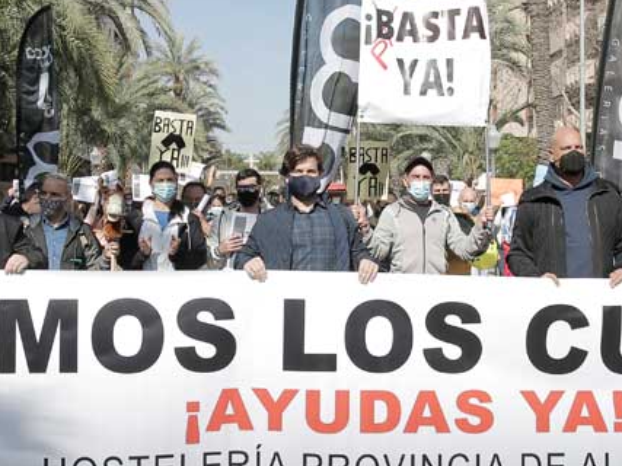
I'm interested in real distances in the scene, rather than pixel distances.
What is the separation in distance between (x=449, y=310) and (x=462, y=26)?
4.37m

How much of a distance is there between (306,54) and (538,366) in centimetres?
542

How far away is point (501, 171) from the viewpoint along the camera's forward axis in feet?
184

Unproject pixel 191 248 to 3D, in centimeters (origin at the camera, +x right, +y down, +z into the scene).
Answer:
(-97, 13, 936)

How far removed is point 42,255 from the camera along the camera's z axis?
6710mm

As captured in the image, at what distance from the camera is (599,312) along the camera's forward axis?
6.02 m

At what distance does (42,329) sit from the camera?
19.2ft

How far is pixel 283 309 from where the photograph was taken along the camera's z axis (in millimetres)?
5940

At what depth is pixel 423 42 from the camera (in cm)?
971

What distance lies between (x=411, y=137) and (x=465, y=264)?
4488cm

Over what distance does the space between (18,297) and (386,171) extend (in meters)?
18.4

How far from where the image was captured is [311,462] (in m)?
5.82

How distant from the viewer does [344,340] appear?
19.4 ft

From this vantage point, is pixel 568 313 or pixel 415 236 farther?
pixel 415 236

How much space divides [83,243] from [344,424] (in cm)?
312

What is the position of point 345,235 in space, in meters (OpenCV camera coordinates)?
(0.21, 0.02, 6.78)

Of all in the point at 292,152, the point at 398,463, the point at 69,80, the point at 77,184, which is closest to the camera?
the point at 398,463

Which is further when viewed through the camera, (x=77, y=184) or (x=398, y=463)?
(x=77, y=184)

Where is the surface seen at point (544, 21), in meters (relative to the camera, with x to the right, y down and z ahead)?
(4.43, -4.00, 21.89)

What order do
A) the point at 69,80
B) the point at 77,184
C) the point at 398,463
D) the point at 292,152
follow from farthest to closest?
1. the point at 69,80
2. the point at 77,184
3. the point at 292,152
4. the point at 398,463

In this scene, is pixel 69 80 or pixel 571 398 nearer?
pixel 571 398

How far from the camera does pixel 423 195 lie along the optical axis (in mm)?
7387

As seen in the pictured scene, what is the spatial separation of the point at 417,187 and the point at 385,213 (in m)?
0.37
